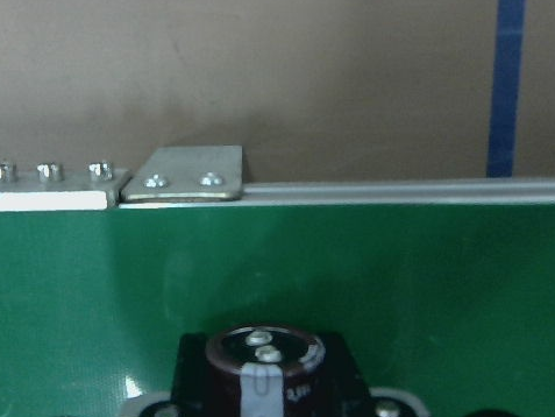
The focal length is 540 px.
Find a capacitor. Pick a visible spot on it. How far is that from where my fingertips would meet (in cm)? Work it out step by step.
Where the fingertips would meet: pixel (258, 366), depth: about 16.0 cm
Capacitor: pixel (262, 404), depth: about 12.6 cm
Forward = object depth - fingertip depth = 12.6 - 16.0 = -3.4 cm
Right of the fingertips: about -0.2 cm
Down from the fingertips: about -0.4 cm
Total distance = sqrt(forward^2 + right^2 + down^2) = sqrt((-3.4)^2 + (-0.2)^2 + (-0.4)^2) = 3.4 cm
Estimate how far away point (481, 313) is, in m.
0.152
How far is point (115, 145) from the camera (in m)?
0.215
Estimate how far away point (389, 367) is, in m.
0.156
